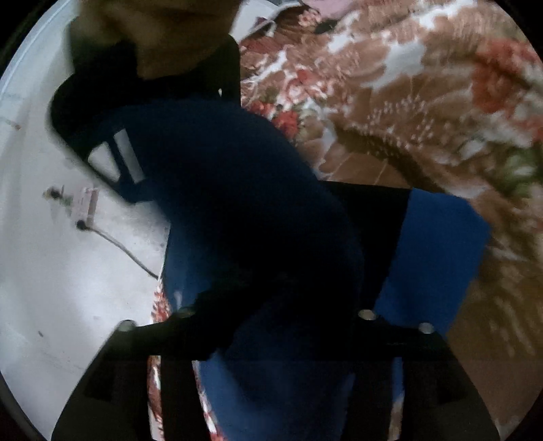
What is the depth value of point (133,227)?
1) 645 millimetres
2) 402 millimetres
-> 1)
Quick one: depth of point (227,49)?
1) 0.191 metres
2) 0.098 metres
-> 2)
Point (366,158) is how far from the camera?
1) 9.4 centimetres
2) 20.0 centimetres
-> 2)
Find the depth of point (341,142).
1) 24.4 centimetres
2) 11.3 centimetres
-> 1)
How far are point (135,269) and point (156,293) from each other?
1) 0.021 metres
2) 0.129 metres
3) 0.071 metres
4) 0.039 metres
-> 2)
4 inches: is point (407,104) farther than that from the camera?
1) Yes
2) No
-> 1)
